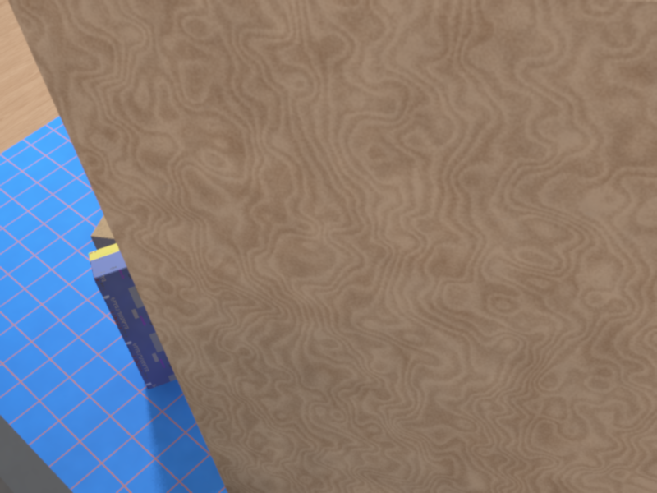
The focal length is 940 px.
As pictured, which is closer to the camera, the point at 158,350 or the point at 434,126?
the point at 434,126

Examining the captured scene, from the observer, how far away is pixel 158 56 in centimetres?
30.7

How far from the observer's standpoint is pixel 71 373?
3.413 feet

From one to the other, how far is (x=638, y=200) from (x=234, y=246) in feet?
0.509

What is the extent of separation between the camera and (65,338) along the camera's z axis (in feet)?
3.535

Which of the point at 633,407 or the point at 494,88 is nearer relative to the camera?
the point at 494,88

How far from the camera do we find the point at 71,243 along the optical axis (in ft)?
3.898

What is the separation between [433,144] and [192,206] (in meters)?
0.105

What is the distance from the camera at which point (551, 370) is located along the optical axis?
36.8 centimetres

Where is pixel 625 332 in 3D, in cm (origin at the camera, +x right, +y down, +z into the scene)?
(10.8, 3.1, 34.0)

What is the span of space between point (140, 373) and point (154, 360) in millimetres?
55

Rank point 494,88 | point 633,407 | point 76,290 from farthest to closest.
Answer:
point 76,290
point 633,407
point 494,88

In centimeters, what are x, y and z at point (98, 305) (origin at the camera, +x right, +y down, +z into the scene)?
(-27.2, 6.9, 110.7)

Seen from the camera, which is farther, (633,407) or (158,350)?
(158,350)

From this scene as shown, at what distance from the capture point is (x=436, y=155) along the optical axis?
0.996 feet

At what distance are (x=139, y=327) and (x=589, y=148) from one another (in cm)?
71.9

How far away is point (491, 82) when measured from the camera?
0.906ft

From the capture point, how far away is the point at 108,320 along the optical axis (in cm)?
108.7

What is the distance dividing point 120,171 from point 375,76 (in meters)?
0.119

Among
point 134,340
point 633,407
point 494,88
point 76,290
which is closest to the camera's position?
point 494,88

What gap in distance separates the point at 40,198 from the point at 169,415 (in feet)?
1.409

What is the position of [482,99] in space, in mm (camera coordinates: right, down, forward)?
(46, -44, 282)

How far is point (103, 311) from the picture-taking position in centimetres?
109.9
